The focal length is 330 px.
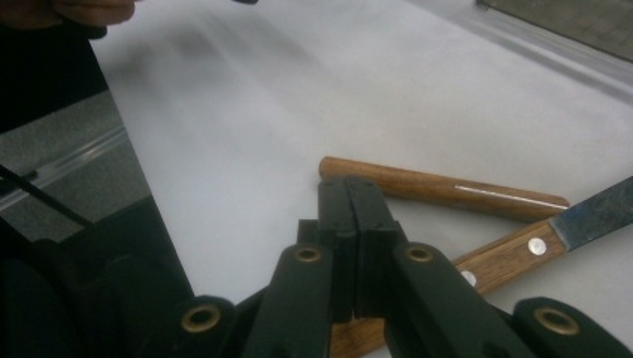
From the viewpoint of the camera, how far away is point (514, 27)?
0.664ft

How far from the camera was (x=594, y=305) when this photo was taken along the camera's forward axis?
0.371ft

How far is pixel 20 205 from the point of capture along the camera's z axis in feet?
3.60

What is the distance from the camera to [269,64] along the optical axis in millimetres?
217

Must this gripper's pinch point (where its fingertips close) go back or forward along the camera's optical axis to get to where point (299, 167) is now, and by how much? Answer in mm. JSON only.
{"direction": "forward", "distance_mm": 53}

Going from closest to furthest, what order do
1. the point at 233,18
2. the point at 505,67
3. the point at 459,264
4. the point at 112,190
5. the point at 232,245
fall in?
the point at 459,264 < the point at 232,245 < the point at 505,67 < the point at 233,18 < the point at 112,190

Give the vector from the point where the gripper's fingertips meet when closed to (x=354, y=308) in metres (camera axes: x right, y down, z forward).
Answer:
(0.001, 0.025, -0.032)

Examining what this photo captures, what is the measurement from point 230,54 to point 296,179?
12.4cm

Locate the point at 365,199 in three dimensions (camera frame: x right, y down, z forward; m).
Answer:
(0.014, 0.006, 0.093)

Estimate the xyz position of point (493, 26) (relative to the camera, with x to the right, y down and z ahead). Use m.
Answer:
(0.114, -0.098, 0.206)

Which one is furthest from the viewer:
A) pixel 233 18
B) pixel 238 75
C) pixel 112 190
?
pixel 112 190

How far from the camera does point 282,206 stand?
154 mm

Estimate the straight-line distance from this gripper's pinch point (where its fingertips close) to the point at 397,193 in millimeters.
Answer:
36

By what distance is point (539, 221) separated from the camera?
0.12 meters

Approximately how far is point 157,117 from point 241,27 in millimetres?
99

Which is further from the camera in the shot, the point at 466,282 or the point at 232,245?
the point at 232,245

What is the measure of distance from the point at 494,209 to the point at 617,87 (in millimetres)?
108

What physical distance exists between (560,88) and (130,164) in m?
1.22

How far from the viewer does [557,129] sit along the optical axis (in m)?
0.16

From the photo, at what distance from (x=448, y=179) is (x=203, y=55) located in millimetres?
192

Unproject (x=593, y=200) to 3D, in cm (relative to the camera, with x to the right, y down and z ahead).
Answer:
(10.1, 0.8, 11.7)

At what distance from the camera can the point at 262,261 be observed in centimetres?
14.0

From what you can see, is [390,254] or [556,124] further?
[556,124]

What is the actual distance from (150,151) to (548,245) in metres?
0.20

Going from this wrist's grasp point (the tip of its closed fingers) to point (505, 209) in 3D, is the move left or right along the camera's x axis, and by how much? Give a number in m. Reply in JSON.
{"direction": "right", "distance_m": 0.065}

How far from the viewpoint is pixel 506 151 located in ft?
0.50
